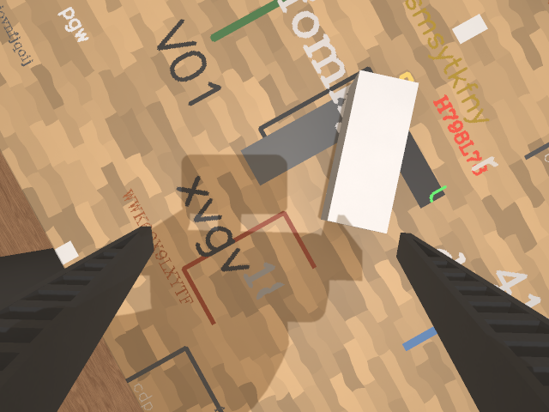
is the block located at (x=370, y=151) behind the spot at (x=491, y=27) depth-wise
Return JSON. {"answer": false}
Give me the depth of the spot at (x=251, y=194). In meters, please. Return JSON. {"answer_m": 0.260}
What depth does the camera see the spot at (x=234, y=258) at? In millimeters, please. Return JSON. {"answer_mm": 259}
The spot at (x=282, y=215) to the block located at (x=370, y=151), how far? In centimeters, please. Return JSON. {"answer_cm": 7.8}
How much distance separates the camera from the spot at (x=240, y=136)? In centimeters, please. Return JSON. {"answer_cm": 26.1}
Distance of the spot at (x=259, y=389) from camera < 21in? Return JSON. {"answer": true}
